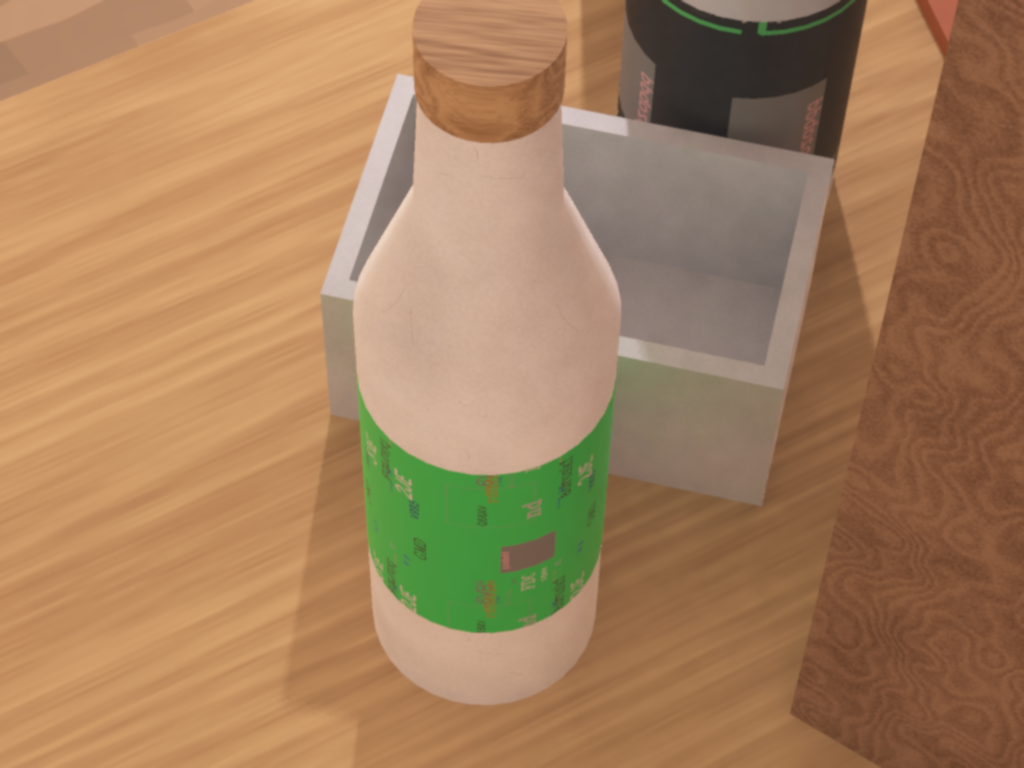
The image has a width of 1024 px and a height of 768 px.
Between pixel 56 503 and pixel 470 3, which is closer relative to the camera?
pixel 470 3

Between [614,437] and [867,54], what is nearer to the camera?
[614,437]

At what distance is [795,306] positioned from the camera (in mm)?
663

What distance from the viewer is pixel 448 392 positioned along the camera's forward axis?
54.4cm

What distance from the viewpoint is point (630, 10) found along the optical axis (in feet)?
2.272

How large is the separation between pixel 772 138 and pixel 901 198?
7.4cm

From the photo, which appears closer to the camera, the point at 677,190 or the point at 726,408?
the point at 726,408

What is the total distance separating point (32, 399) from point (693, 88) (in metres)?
0.205

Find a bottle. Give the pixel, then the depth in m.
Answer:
(486, 370), 0.540 m

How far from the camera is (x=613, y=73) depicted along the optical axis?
784 millimetres

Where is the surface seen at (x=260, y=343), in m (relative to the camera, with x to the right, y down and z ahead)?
(-0.072, -0.012, 0.725)

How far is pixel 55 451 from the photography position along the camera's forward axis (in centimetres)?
70.4

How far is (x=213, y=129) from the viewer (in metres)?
0.769

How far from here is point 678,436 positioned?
2.226 ft

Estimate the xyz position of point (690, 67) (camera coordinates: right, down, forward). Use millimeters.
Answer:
(48, -85, 680)

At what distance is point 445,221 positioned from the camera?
20.35 inches

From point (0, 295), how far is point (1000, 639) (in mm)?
316

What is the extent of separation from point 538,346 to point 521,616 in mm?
108
